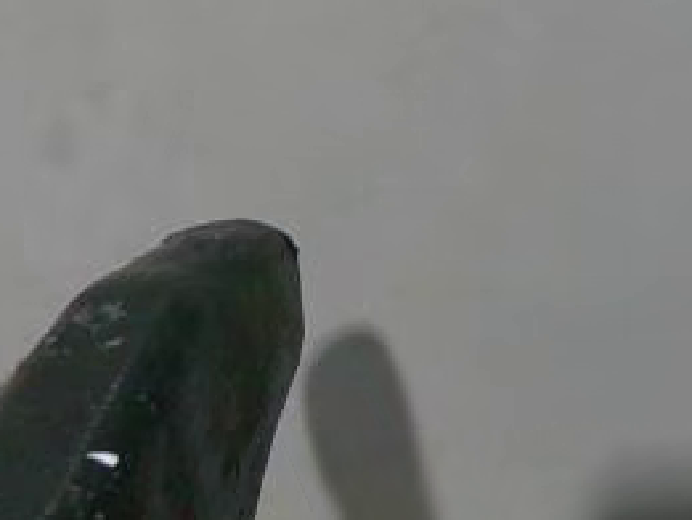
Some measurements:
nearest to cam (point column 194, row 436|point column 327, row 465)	point column 194, row 436
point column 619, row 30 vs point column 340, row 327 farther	point column 340, row 327
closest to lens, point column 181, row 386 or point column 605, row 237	point column 181, row 386
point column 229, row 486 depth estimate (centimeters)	8.7
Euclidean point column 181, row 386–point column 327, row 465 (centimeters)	8.4
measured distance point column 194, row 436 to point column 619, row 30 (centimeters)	7.0
